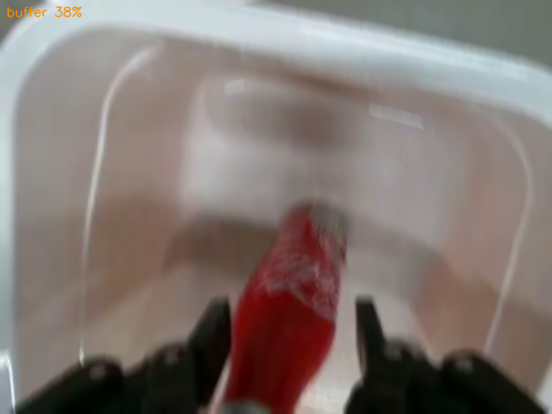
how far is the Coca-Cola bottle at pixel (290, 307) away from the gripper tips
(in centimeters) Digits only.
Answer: 0.9
